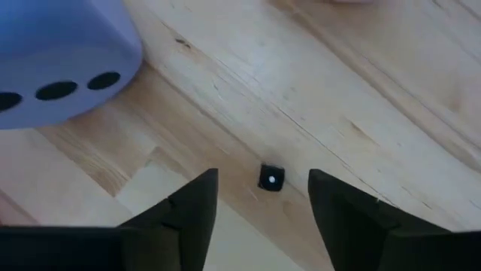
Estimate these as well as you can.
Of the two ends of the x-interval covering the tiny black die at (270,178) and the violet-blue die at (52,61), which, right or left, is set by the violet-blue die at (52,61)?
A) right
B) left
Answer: B)
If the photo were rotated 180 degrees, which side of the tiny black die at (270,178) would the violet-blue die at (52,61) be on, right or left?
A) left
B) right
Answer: B)
